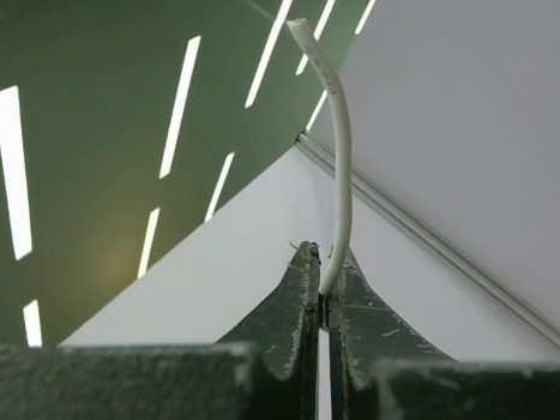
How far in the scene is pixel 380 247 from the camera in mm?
1017

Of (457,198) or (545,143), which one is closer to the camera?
(545,143)

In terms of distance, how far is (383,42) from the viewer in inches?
34.41

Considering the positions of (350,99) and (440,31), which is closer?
(440,31)

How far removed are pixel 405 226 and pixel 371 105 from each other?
0.263m

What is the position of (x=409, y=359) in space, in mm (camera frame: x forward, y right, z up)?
(72, 18, -21)

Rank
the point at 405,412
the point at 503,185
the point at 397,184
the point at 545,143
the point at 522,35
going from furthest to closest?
the point at 397,184 > the point at 503,185 > the point at 545,143 > the point at 522,35 > the point at 405,412

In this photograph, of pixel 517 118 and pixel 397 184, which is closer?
pixel 517 118

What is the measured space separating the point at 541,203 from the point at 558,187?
0.044m

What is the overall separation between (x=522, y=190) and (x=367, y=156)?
12.08 inches

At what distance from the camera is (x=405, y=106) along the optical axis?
0.917 metres

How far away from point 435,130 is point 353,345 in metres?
0.884

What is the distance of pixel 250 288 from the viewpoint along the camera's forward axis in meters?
0.877

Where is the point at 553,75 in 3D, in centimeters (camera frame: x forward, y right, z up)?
(72.9, 40.8, 20.1)

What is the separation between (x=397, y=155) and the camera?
991 mm

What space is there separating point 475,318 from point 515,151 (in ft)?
1.114

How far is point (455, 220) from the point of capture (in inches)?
38.91

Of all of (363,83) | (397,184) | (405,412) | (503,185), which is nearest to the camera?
(405,412)

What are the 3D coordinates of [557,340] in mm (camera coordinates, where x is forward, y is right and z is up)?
(972, 541, -254)

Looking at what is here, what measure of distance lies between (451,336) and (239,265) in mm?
409

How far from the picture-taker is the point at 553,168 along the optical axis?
2.657 ft

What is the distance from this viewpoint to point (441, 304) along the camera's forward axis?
0.977 meters

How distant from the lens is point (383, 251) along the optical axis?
1013 millimetres
